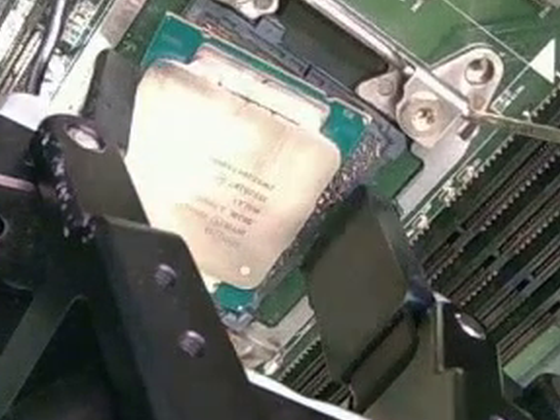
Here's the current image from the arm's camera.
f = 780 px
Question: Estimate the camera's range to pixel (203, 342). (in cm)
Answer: It's 8.0 cm away.

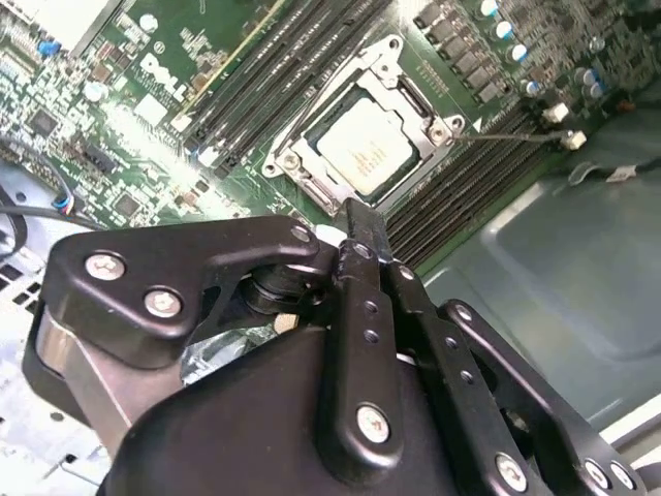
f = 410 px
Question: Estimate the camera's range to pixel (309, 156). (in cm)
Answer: It's 22.9 cm away.

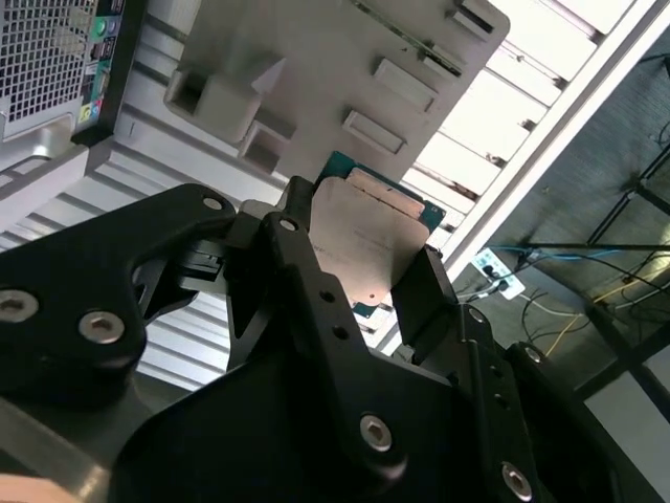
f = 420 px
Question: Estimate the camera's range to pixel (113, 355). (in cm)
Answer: It's 5.9 cm away.

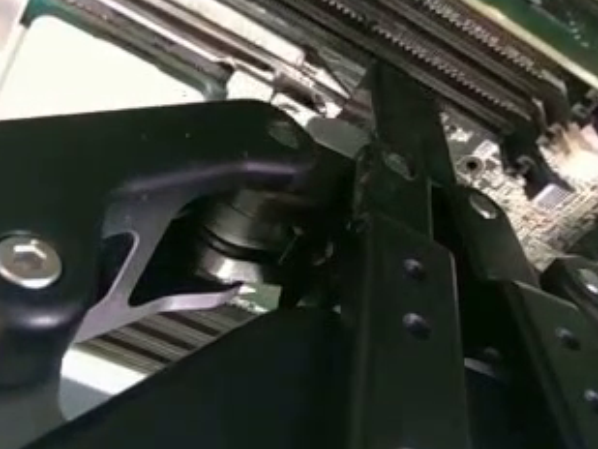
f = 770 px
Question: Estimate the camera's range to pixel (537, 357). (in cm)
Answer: It's 9.0 cm away.

